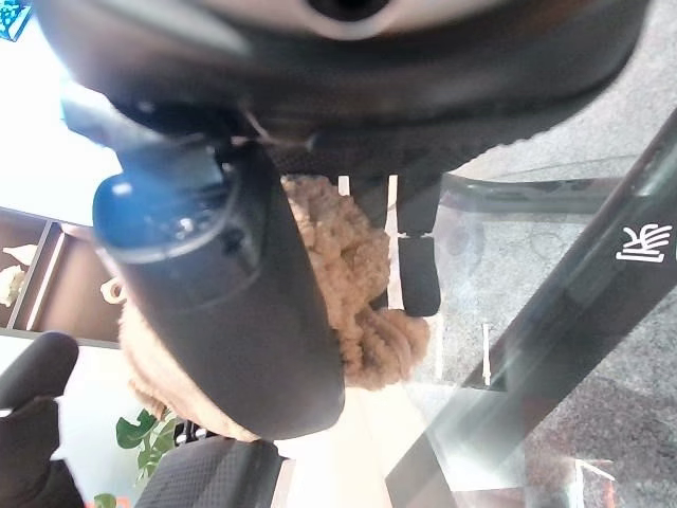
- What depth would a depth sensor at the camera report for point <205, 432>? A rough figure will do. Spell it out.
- One hundred eighty-one millimetres
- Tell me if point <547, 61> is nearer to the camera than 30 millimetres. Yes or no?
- No
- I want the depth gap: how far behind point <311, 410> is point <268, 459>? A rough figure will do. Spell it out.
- Seventy-seven millimetres
